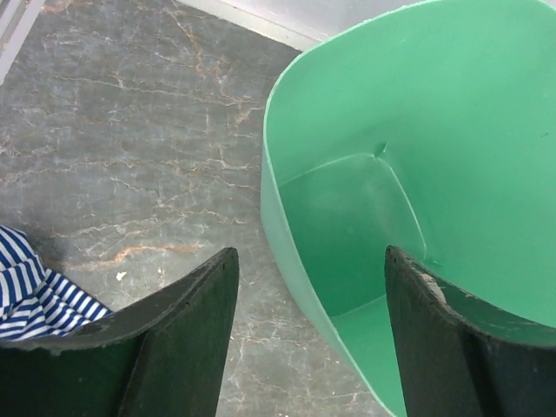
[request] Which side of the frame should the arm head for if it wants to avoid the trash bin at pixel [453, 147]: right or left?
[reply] left
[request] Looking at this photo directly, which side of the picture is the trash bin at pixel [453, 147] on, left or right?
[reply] right
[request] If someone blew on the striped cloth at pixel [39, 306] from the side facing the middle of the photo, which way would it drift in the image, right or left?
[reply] left
